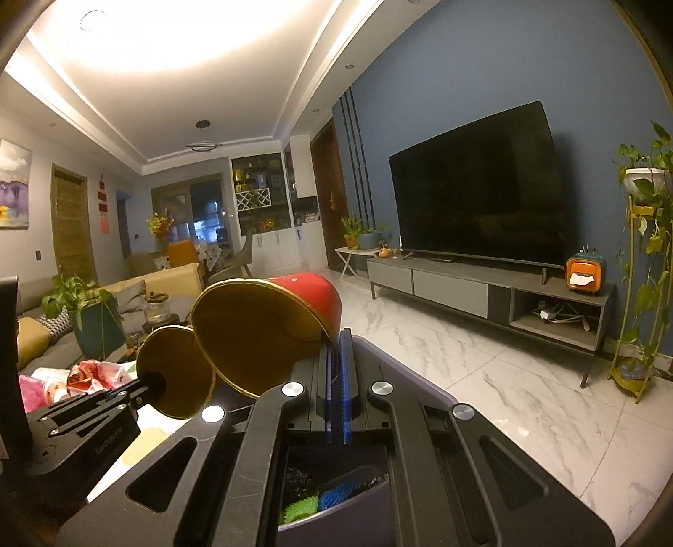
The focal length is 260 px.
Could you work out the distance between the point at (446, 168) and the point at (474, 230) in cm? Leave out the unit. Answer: 46
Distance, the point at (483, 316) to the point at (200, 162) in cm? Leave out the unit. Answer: 506
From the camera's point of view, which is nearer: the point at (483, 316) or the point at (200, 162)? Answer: point at (483, 316)
